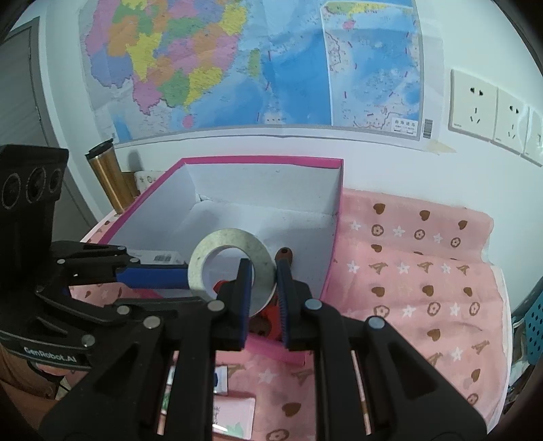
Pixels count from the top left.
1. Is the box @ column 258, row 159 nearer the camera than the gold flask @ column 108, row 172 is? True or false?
true
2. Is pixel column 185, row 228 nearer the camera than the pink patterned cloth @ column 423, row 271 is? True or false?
false
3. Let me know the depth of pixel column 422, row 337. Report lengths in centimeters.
The depth is 15.5 cm.
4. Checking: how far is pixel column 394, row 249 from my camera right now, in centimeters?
It's 26.6 cm away.
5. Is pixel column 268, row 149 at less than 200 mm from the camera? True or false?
false
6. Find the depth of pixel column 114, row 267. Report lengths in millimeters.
Looks like 108 mm.
